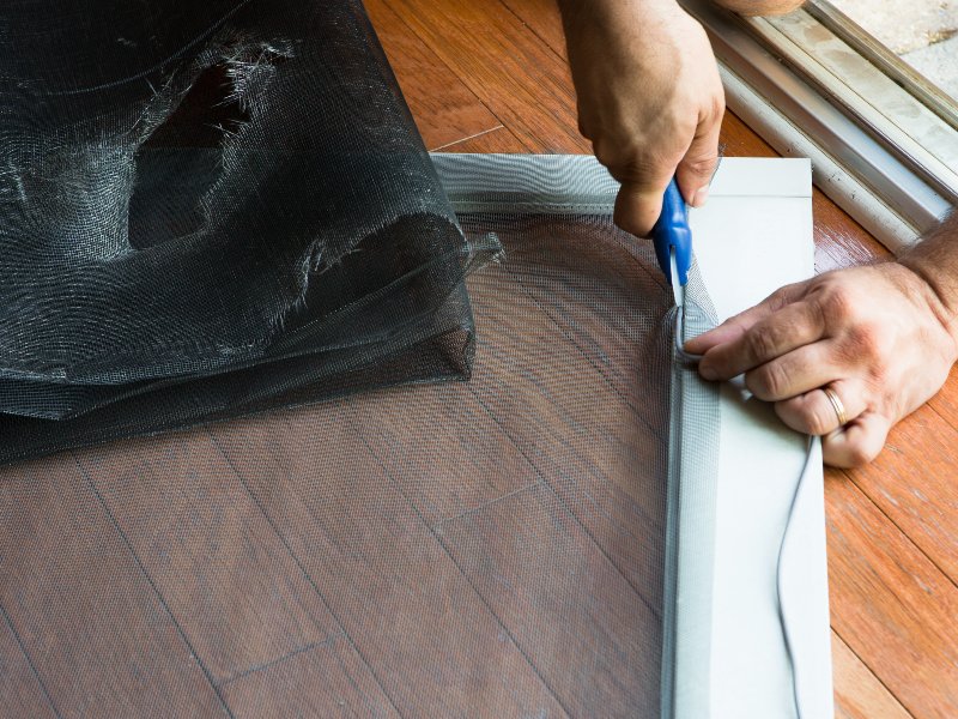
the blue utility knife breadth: 0.029 meters
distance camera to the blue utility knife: 1.152 meters
